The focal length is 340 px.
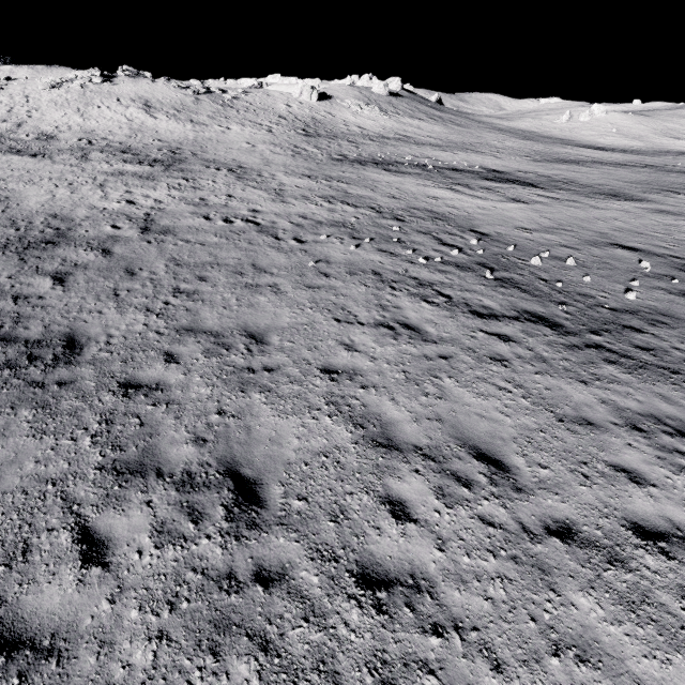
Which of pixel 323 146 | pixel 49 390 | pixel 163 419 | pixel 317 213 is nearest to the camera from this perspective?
pixel 163 419

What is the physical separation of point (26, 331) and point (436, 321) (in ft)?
34.1

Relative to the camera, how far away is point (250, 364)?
772cm

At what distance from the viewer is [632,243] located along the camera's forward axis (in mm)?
16219

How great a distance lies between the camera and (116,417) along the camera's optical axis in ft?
20.6

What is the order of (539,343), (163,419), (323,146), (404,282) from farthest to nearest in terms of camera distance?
(323,146), (404,282), (539,343), (163,419)

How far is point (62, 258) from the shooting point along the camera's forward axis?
38.8ft

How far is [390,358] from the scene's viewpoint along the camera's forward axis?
813 cm

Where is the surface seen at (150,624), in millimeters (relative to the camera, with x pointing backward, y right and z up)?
(-3871, -2171, -3188)

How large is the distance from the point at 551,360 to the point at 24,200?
23.7 metres

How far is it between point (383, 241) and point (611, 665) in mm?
13517

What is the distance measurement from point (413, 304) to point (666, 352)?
6.54 metres

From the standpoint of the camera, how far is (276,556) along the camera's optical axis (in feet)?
14.8

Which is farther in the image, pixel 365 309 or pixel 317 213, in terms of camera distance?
pixel 317 213

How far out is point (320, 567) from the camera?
444 cm

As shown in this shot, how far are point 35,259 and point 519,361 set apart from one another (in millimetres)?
15452

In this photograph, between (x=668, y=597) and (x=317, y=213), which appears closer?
(x=668, y=597)

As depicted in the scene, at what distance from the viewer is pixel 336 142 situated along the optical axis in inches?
1529

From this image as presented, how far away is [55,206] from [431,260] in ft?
58.6

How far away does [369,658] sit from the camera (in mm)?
3742

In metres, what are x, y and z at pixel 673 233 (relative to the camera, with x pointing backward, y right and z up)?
(-17.91, 17.32, 5.68)

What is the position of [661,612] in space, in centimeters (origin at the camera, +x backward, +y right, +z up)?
(-421, 393, -333)

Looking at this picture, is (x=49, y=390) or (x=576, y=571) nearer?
(x=576, y=571)
